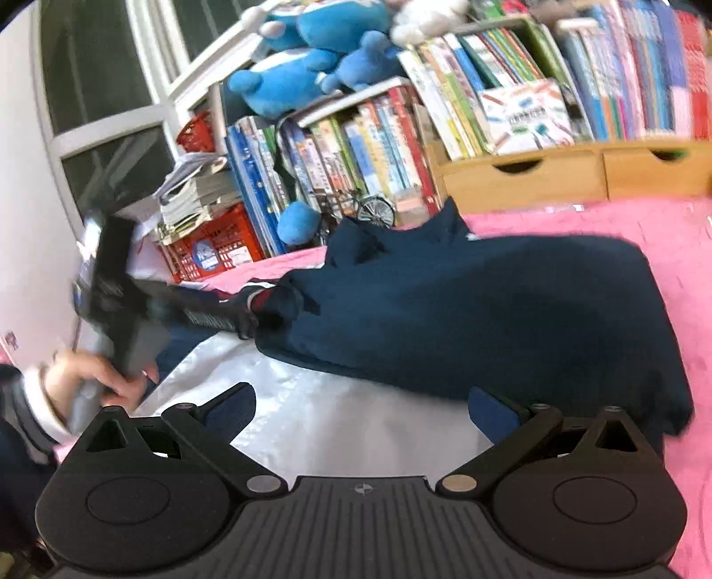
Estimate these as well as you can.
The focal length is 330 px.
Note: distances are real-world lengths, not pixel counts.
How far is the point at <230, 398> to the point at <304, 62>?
57.2 cm
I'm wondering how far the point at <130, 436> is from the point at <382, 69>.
56.8 cm
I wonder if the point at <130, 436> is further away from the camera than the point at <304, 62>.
No
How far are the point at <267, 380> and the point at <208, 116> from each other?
59.2 cm
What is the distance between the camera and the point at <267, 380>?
26.6 cm
